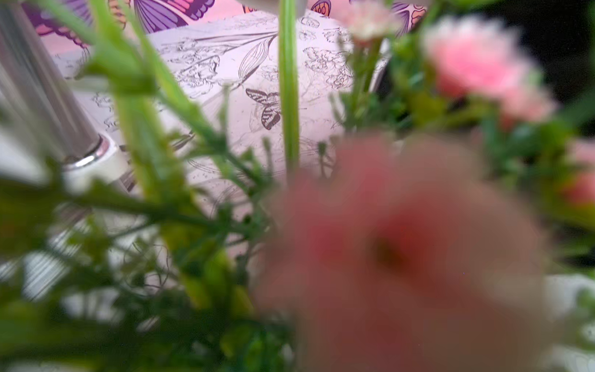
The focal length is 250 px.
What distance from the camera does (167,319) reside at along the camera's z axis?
68 mm

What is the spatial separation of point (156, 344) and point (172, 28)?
0.530m

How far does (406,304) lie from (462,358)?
13mm

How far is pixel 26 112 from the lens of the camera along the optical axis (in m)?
0.121

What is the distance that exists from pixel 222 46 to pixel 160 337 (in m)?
0.446

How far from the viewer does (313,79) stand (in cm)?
36.5

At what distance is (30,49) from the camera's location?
0.107 m

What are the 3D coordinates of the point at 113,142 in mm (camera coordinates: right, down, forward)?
(-112, -25, 154)

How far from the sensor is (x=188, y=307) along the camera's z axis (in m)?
0.086

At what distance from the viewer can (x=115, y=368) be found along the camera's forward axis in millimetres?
65

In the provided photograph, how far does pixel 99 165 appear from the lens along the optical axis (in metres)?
0.144

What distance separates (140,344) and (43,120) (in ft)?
0.410

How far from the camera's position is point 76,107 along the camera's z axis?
13.1 centimetres

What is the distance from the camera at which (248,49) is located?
413 millimetres

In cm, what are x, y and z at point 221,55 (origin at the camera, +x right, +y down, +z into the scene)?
(-12.1, -19.8, 39.1)

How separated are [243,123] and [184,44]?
23.3 centimetres

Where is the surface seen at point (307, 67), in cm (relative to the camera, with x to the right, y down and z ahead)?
(1.7, -18.0, 38.8)
